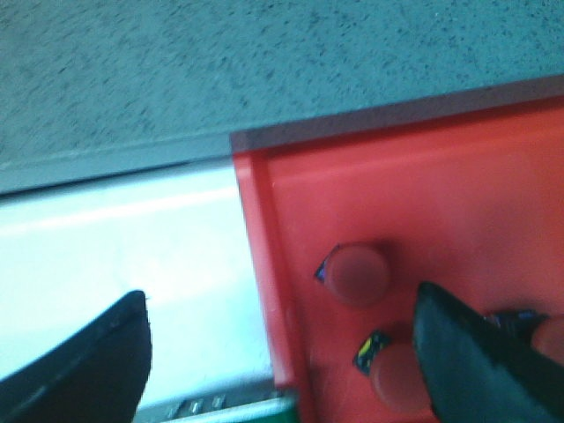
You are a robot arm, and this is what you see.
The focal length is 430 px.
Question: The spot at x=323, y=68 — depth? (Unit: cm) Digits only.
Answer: 24.7

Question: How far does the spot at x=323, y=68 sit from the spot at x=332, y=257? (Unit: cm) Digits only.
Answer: 10.8

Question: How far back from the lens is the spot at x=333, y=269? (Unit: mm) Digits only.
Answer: 246

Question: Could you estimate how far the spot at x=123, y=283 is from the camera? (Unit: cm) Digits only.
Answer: 32.4

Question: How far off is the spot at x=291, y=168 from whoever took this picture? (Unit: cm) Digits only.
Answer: 33.3

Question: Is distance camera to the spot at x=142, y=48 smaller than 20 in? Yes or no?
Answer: yes

